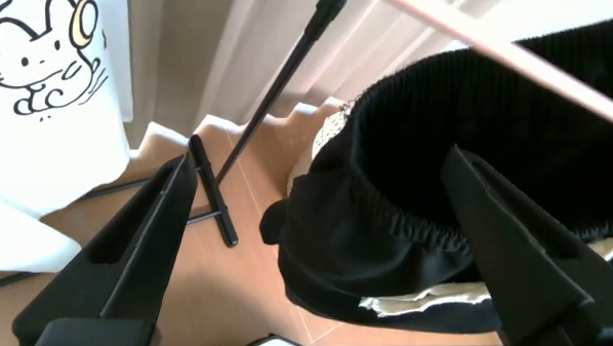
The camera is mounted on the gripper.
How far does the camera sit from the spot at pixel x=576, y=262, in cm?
Roughly 10.2 centimeters.

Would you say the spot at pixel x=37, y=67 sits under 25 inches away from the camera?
Yes.

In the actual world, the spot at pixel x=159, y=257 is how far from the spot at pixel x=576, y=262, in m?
It comes to 0.139 meters.

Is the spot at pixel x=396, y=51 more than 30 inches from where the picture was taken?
Yes.

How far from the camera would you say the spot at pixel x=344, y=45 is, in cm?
About 101.0 centimeters from the camera.

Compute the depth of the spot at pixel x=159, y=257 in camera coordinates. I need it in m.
Roughly 0.124 meters.

